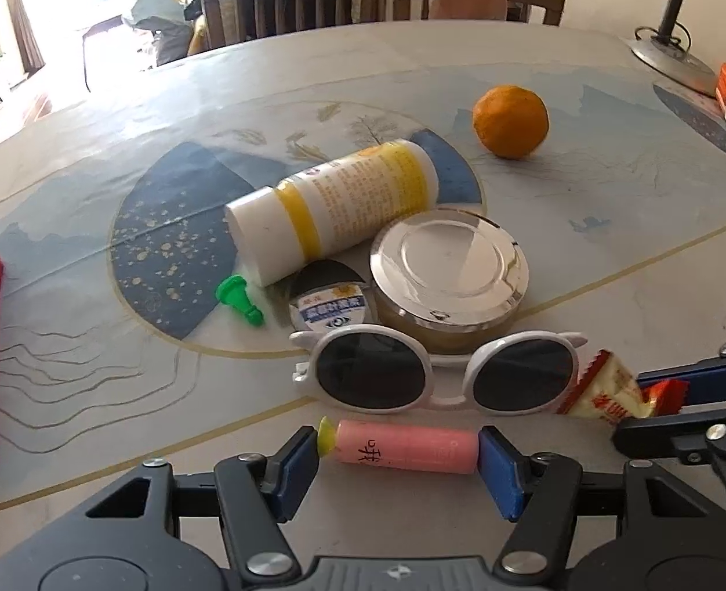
farther from viewpoint point column 535, row 334 vs the table at column 635, row 246 - The table at column 635, row 246
measured distance the table at column 635, row 246 to point column 535, row 334 - 0.153 m
estimated 3D distance, point column 225, row 96 to point column 164, row 289 - 0.236 m
point column 225, row 96/point column 40, row 295 farther from lens - Point column 225, row 96
